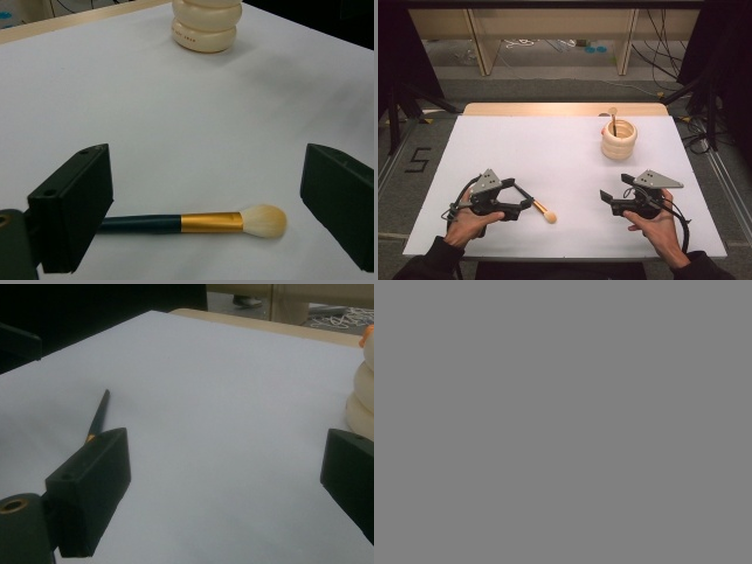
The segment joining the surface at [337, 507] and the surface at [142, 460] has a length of 18 centimeters.
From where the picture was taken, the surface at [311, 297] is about 147 centimeters away.
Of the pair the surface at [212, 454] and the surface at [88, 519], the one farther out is the surface at [212, 454].
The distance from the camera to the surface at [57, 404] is 37 centimeters.
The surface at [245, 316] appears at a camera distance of 226 centimeters.
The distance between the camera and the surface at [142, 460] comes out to 26 centimeters.
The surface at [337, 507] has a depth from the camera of 19 centimeters.
